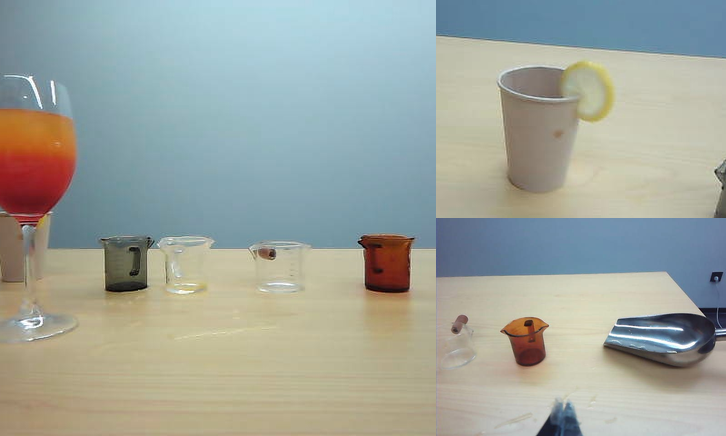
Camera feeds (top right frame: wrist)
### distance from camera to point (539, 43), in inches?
30.5

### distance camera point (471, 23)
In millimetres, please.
756

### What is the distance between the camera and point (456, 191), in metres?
0.380

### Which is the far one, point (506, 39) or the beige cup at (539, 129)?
point (506, 39)

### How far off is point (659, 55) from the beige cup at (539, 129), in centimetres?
46.6

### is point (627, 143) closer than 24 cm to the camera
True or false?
False.

